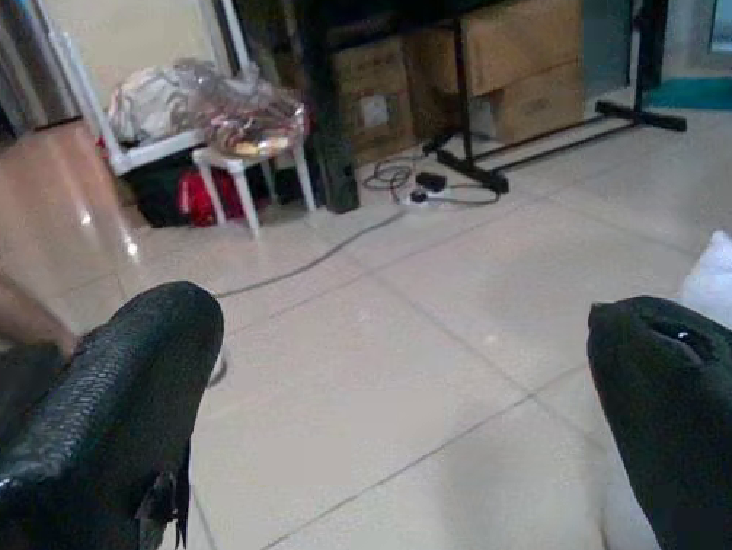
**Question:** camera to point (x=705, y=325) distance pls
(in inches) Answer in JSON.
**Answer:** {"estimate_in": 3.1}

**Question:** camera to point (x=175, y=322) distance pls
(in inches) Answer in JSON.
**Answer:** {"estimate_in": 3.2}

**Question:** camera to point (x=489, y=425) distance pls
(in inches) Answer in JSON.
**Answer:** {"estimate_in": 38.4}

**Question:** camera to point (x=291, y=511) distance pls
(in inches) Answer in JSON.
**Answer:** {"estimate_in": 35.6}

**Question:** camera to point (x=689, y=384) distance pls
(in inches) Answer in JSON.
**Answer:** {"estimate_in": 2.9}

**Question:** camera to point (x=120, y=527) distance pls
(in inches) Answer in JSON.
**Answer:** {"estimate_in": 2.6}

